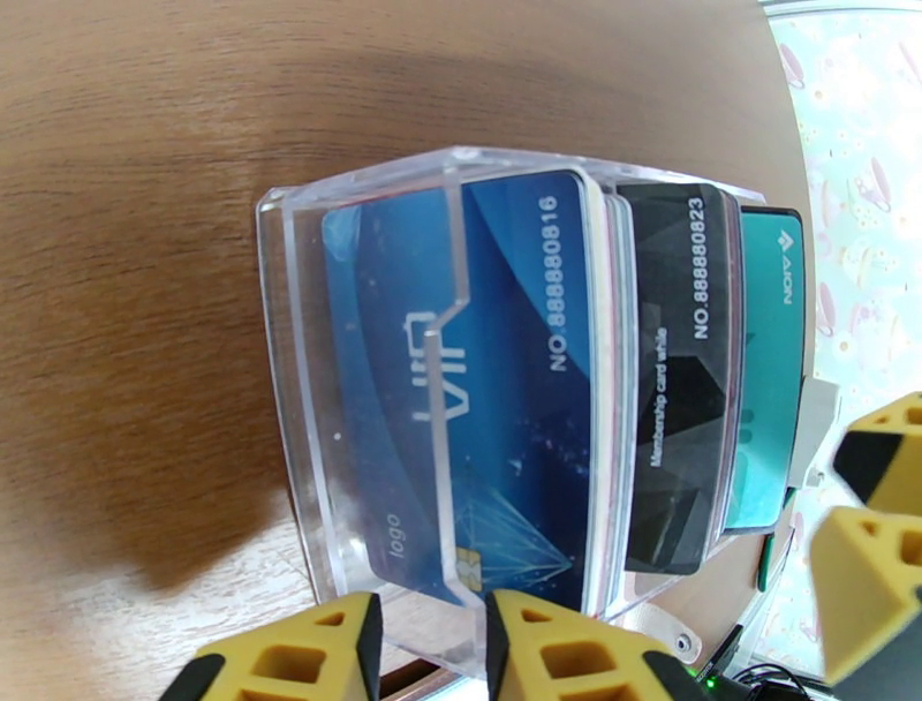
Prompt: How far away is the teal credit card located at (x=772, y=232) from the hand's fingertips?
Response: My estimate: 11.4 cm.

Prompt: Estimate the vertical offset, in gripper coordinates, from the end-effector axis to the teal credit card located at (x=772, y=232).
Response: Go 6.9 cm up.

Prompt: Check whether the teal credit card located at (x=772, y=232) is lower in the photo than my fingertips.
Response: No.

